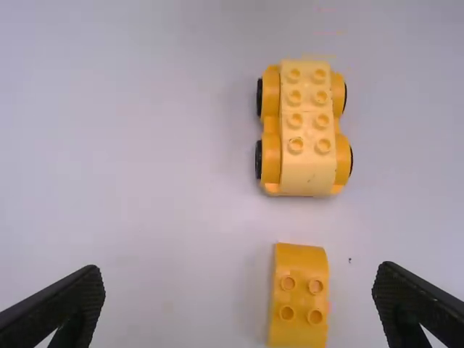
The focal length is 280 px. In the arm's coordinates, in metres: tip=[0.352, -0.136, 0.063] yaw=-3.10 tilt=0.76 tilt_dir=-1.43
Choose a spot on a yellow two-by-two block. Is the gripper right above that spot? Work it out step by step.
Yellow two-by-two block: at (303, 156)
Spot straight below the gripper: (253, 271)
Offset right in the image ≈ 0.033 m
Offset up in the image ≈ 0.065 m
Image right, in the arm's axes = (cos(yaw), sin(yaw)) = (cos(-3.10), sin(-3.10)) = (-0.999, -0.042)
Image up, in the arm's axes = (-sin(yaw), cos(yaw)) = (0.042, -0.999)
Move = offset right * image right + offset up * image up = 0.033 * (-0.999, -0.042) + 0.065 * (0.042, -0.999) = (-0.030, -0.066) m
New position = tip + move = (0.352, -0.136) + (-0.030, -0.066) = (0.322, -0.202) m
Distance to move = sqrt((-0.030)^2 + (-0.066)^2) = 0.072 m
Lined up (within 0.02 m)? 0.072 >= 0.02, so no
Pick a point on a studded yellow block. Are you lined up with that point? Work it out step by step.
Studded yellow block: at (299, 313)
Spot straight below the gripper: (253, 271)
Offset right in the image ≈ 0.027 m
Offset up in the image ≈ -0.023 m
Image right, in the arm's axes = (cos(yaw), sin(yaw)) = (cos(-3.10), sin(-3.10)) = (-0.999, -0.042)
Image up, in the arm's axes = (-sin(yaw), cos(yaw)) = (0.042, -0.999)
Move = offset right * image right + offset up * image up = 0.027 * (-0.999, -0.042) + (-0.023) * (0.042, -0.999) = (-0.028, 0.022) m
New position = tip + move = (0.352, -0.136) + (-0.028, 0.022) = (0.324, -0.114) m
Distance to move = sqrt((-0.028)^2 + 0.022^2) = 0.036 m
Lined up (within 0.02 m)? 0.036 >= 0.02, so no
